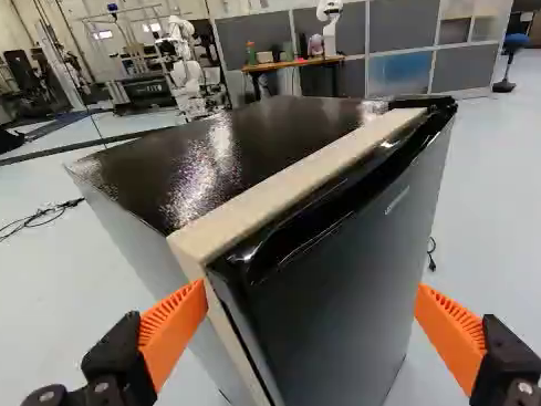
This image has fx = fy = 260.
[request] How far into the scene is point (406, 402), counting from the camera? Use cm.
[reply] Approximately 66 centimetres
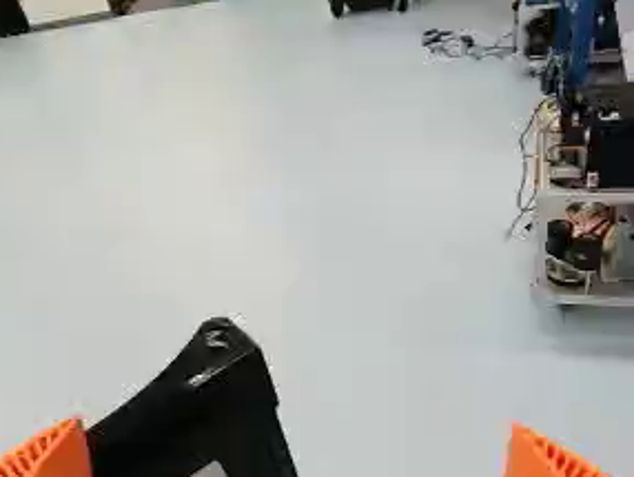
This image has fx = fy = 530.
[request] How far into the scene is point (165, 27), counting from the camera? Use cm.
[reply] Approximately 606 centimetres
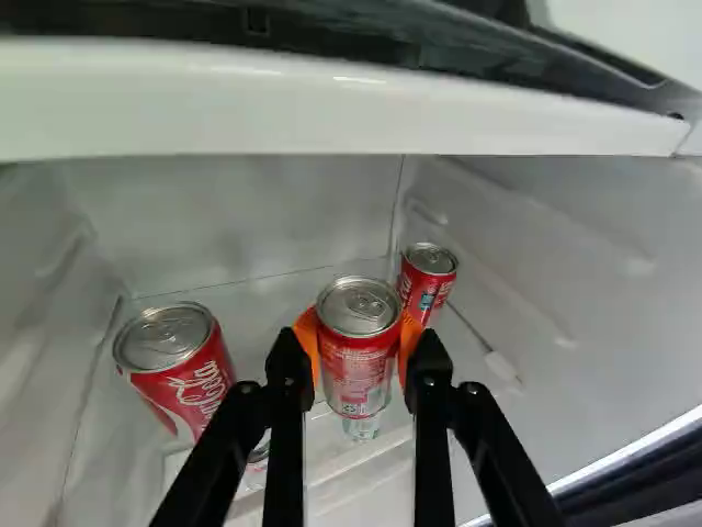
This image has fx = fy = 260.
[request] How far into the scene is point (176, 395), counting from the camera? Use cm.
[reply] Approximately 15 centimetres
